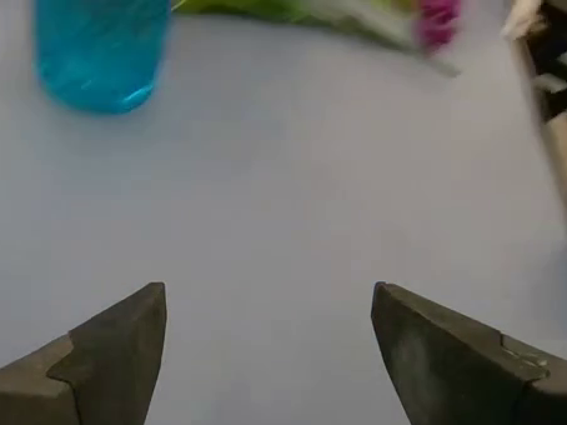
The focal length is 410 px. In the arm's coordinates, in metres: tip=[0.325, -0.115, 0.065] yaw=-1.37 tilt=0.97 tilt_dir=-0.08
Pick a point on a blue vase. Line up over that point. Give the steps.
Blue vase: at (99, 35)
Where the gripper would land: (195, 362)
Gap right in the image ≈ -0.065 m
Gap up in the image ≈ 0.122 m
Image right, in the arm's axes = (cos(yaw), sin(yaw)) = (cos(-1.37), sin(-1.37)) = (0.199, -0.980)
Image up, in the arm's axes = (-sin(yaw), cos(yaw)) = (0.980, 0.199)
Move = gap right × image right + gap up × image up = -0.065 × (0.199, -0.980) + 0.122 × (0.980, 0.199) = (0.107, 0.088) m
Goal = tip + move = (0.325, -0.115) + (0.107, 0.088) = (0.432, -0.027) m
Distance to move = √(0.107² + 0.088²) = 0.139 m
Lined up before the move (within 0.02 m)? 0.139 ≥ 0.02, so no
